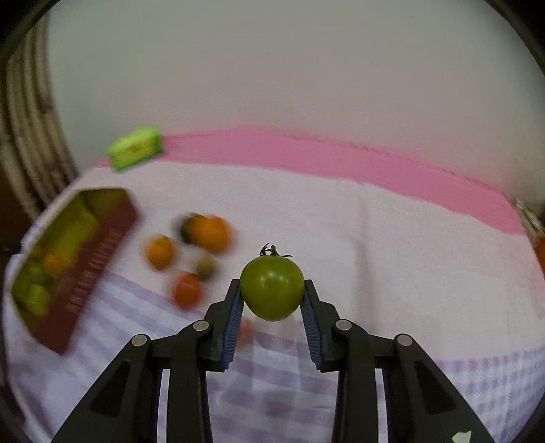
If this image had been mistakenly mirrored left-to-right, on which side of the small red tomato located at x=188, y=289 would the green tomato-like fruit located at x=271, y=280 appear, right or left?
Left

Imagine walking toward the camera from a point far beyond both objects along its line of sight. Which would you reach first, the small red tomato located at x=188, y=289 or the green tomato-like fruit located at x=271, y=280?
The small red tomato

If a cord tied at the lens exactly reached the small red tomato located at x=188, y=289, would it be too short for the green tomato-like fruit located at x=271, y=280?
No

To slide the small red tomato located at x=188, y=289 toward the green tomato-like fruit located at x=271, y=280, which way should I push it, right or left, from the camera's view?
Right

